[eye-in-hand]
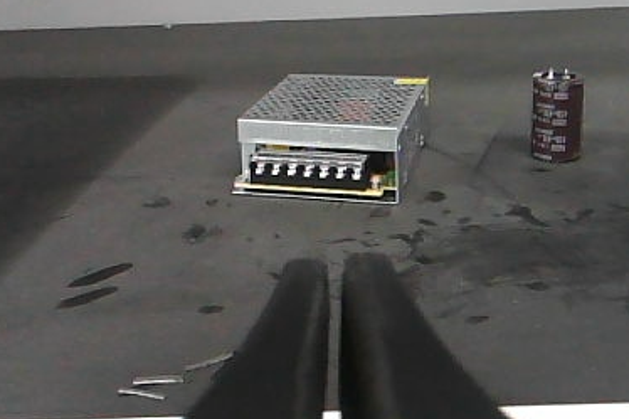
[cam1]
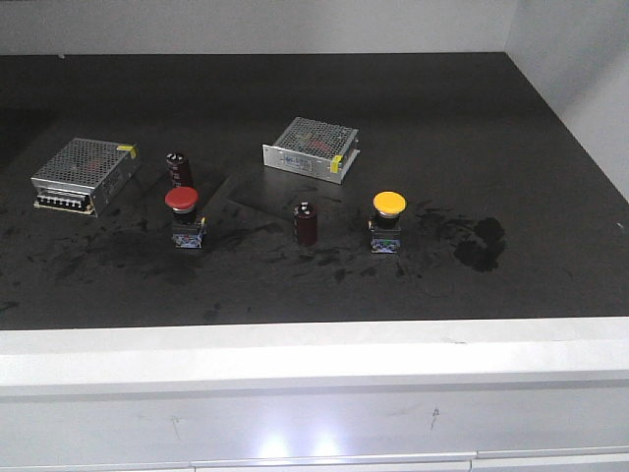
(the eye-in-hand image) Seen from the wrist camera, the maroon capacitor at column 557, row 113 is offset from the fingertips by 14 cm right.
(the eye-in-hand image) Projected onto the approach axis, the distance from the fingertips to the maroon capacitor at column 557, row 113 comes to 36 cm.
